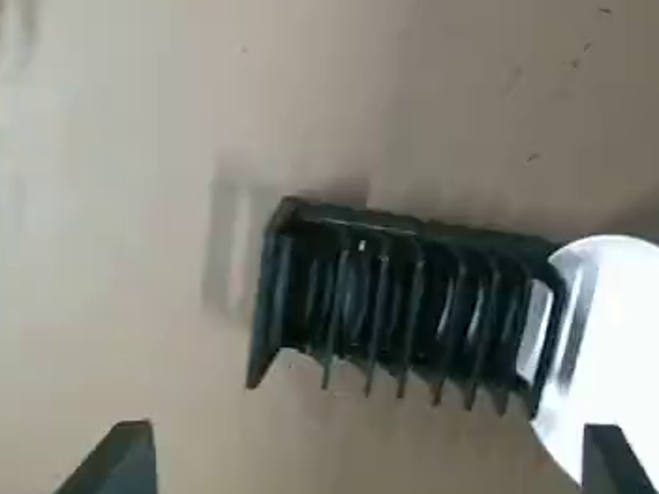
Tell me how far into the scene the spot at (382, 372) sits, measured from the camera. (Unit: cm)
59 cm or so.
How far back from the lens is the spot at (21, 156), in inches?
Estimated at 22 in.
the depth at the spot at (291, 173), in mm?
It's about 550 mm away.
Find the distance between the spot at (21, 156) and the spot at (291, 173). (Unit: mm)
My estimate is 205 mm.
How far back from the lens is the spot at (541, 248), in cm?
Its depth is about 53 cm.
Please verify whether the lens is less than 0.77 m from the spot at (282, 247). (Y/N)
Y
